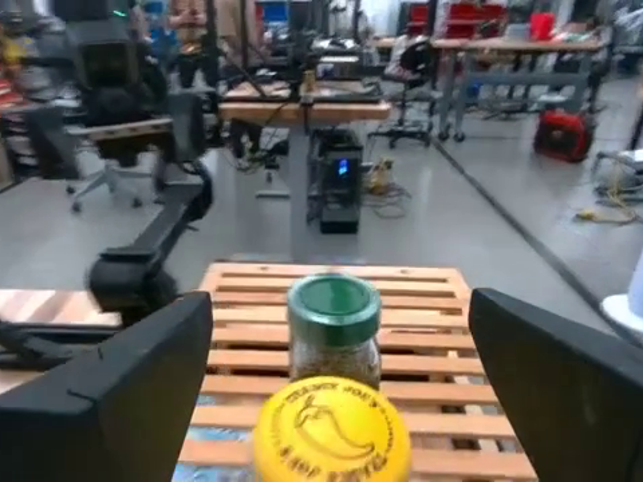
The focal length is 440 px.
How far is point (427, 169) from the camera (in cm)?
398.4
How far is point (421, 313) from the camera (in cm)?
37.4
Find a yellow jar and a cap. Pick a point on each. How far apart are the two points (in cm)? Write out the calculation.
Yellow jar: at (330, 430), depth ≈ 13.2 cm
Cap: at (332, 300), depth ≈ 20.1 cm
Difference in the image plane ≈ 3.1 cm
Depth difference = 20.1 - 13.2 = 6.9 cm
Total distance = √(difference in the image plane² + depth difference²) = √(3.1² + 6.9²) = 7.6 cm
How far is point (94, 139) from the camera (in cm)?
36.9
